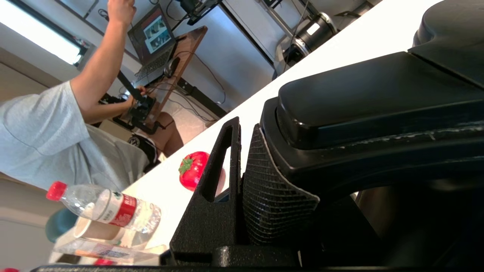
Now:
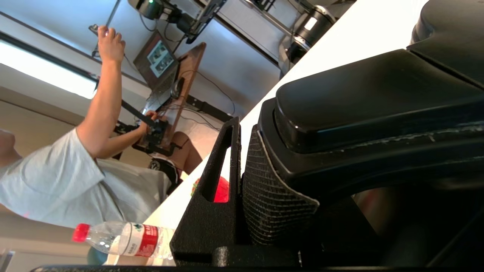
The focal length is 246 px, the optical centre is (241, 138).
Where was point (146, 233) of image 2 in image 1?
[124, 202]
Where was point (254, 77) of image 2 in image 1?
[247, 72]
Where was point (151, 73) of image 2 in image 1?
[145, 47]
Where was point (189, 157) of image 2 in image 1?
[171, 139]
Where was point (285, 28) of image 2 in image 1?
[287, 29]
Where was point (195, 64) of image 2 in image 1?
[193, 46]
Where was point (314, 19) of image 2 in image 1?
[317, 25]
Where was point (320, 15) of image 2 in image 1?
[323, 22]
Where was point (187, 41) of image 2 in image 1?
[189, 22]
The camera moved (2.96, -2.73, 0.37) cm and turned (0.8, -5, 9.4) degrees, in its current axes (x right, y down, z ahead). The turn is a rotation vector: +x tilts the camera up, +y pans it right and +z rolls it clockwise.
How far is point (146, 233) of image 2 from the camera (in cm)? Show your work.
Match in image 1: (124, 202)
Lens distortion: small
Corrected for the turn = (124, 202) rotated by (-0.8, 5, -9.4) degrees = (161, 219)
Parallax in x = 161 − 146 = 15 px
Pixels from centre = 161 − 241 = -80 px
Depth = (focal length × move right − pixels from centre × move ahead) / parallax = (246 × 2.96 − (-80) × 0.37) / 15 = (728.16 − (-29.6)) / 15 = 757.76 / 15 = 50.5 cm
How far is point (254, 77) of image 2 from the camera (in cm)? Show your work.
Match in image 1: (247, 72)
Lens distortion: small
Corrected for the turn = (247, 72) rotated by (-0.8, 5, -9.4) degrees = (258, 74)
Parallax in x = 258 − 254 = 4 px, too small to triangulate
Depth ≈ 184.3 cm
